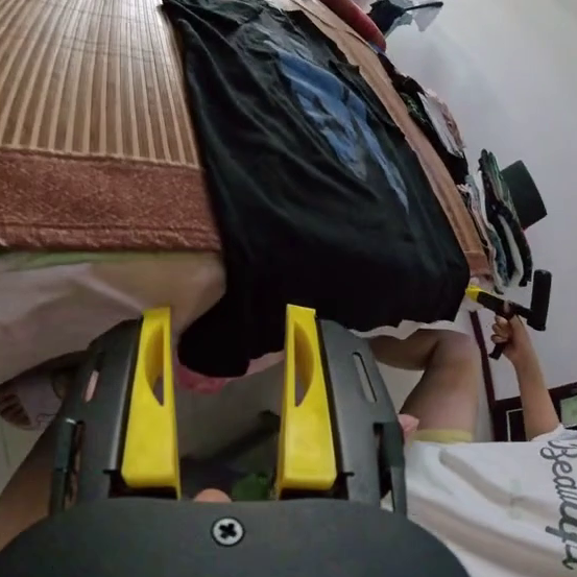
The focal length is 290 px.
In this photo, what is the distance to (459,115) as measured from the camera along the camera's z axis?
3426 mm

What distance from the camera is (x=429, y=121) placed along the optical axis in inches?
51.68

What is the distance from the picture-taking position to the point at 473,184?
4.267ft

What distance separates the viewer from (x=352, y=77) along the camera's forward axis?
79.0 cm

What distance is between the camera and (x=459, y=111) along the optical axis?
341.4cm
